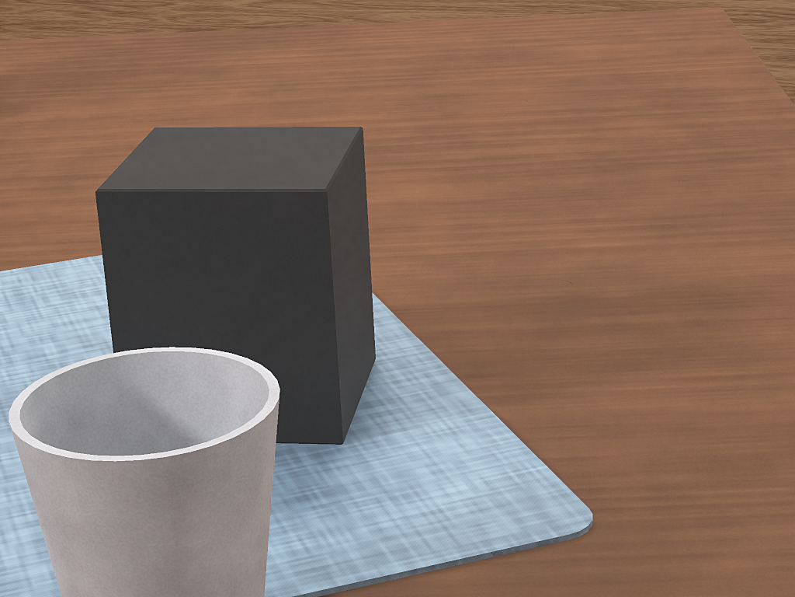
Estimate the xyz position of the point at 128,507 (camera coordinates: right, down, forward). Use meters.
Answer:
(-0.071, 0.055, 0.484)

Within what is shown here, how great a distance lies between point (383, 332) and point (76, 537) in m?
0.279

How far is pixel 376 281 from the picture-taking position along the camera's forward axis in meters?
0.818

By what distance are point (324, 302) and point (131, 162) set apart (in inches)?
3.57

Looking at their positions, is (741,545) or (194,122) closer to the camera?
(741,545)

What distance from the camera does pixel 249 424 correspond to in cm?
49.3

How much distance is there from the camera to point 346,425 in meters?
0.666

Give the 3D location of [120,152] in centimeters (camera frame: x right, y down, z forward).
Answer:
(-15.4, -8.1, 102.2)

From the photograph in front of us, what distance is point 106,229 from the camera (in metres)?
0.642

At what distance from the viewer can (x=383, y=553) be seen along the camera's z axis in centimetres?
58.7

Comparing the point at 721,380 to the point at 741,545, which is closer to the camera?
the point at 741,545

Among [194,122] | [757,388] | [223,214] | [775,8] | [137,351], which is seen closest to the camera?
[137,351]

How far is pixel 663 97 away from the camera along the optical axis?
107.5cm

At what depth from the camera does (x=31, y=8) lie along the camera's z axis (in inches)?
145.78

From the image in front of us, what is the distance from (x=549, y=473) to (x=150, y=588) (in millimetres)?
182

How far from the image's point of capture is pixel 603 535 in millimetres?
594

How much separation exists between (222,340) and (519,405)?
0.385 feet

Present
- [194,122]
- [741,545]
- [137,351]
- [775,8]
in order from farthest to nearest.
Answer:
1. [775,8]
2. [194,122]
3. [741,545]
4. [137,351]

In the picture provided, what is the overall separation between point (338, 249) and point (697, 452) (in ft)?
0.476

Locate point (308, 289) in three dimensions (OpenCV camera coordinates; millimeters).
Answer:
(-31, -3, 640)

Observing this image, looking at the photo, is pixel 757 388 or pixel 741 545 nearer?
pixel 741 545

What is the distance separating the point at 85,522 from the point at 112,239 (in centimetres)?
17.4

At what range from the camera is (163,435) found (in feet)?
1.801
